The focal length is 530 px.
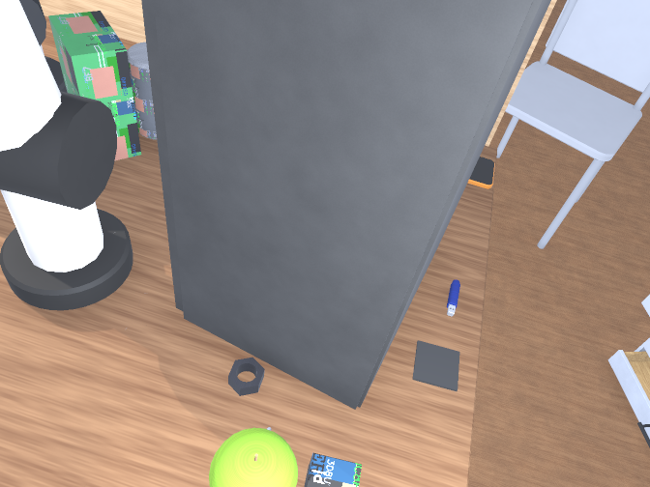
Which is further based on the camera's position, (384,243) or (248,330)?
(248,330)

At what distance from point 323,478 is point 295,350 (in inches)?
4.75

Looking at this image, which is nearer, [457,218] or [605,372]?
[457,218]

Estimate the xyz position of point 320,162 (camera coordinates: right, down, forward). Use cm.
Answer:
(-0.3, -5.3, 34.9)

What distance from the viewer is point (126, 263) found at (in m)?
0.595

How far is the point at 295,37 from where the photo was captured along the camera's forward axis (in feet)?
0.977

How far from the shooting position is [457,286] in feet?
2.158

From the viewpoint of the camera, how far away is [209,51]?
33.3 cm

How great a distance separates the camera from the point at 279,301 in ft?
1.572

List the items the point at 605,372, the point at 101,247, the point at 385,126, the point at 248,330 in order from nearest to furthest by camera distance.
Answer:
the point at 385,126 < the point at 248,330 < the point at 101,247 < the point at 605,372

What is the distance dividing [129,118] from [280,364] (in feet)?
1.280

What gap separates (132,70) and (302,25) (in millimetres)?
486

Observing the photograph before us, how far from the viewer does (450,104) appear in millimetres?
281

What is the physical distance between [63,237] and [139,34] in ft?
2.376

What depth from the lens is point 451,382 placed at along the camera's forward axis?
577mm

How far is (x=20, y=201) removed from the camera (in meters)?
0.486

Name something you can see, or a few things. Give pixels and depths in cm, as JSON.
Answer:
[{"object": "nut", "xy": [246, 386], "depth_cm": 52.7}, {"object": "plug", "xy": [453, 297], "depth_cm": 64.6}, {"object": "box", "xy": [98, 71], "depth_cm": 63.5}, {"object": "tile", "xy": [436, 365], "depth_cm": 58.9}]

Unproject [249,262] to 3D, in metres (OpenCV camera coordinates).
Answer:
(-0.066, 0.017, 0.461)
